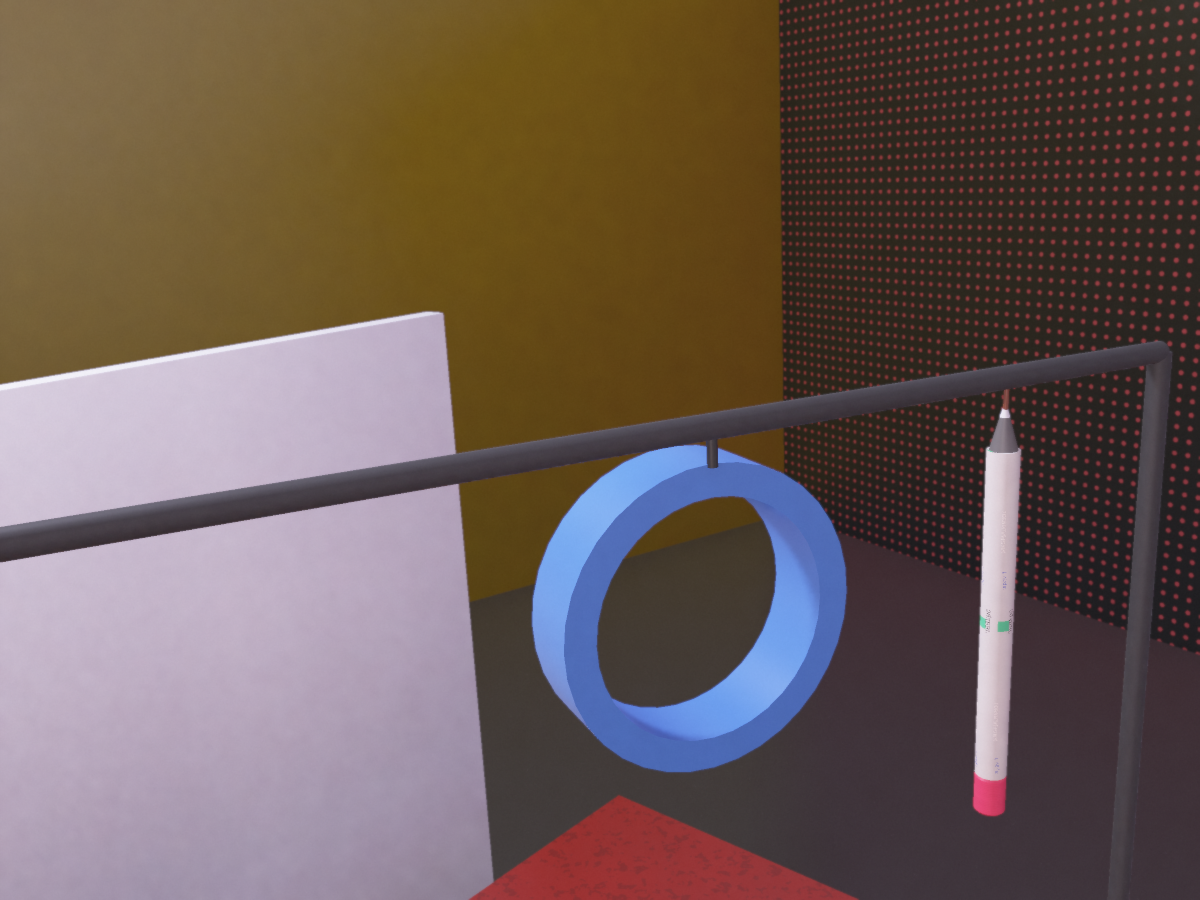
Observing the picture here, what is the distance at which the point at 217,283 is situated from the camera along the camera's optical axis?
3041 mm

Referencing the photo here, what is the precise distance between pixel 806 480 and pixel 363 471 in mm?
4070

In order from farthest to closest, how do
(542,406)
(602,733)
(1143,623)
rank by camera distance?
(542,406), (1143,623), (602,733)

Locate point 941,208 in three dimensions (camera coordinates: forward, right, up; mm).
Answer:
(3480, 1081, 764)

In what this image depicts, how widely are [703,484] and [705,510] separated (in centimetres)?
387.3

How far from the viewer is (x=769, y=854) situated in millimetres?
2261

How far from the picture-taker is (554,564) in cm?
31.7

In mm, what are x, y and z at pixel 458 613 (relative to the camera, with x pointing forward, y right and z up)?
(962, -124, -143)

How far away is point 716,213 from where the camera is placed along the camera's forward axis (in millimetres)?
3934

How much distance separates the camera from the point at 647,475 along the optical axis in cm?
31.4

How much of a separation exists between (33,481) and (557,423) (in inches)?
120.55

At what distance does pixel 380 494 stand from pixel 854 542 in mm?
3903

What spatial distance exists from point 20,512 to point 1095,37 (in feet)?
10.035

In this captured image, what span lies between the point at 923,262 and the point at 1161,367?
11.036 feet

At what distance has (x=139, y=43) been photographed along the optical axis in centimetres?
282.7

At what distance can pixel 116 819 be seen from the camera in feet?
2.450

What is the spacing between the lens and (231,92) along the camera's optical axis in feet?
9.743

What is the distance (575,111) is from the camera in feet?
11.645

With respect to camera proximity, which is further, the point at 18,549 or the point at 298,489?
the point at 298,489

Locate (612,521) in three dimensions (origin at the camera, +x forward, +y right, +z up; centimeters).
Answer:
(30.4, 0.3, -2.0)

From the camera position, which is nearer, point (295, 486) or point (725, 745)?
point (295, 486)

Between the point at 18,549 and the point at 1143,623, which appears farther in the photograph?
the point at 1143,623

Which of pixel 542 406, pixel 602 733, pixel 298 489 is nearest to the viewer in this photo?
pixel 298 489
